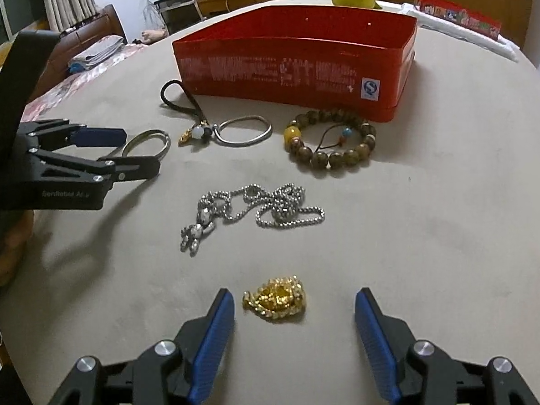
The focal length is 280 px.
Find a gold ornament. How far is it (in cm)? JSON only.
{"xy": [282, 297], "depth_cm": 12.6}
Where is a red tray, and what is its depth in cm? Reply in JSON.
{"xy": [312, 57], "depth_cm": 20.2}
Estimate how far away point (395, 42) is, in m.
0.33
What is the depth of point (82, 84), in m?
1.40
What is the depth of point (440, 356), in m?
0.07
